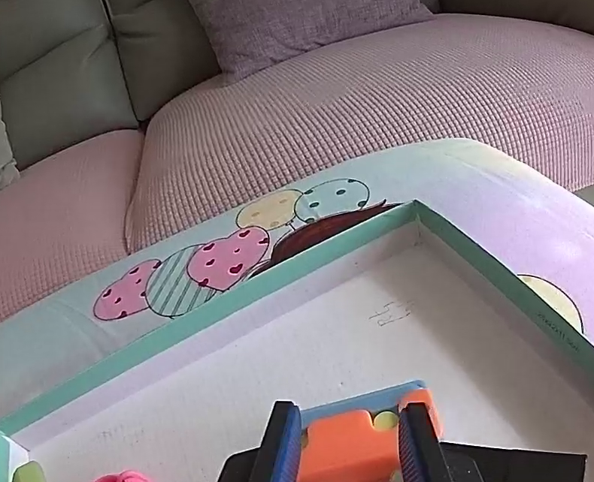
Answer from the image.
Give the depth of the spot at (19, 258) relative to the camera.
47.8 centimeters
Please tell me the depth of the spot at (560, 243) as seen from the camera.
24.0 centimeters
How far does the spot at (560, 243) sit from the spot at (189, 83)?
79.1 centimeters
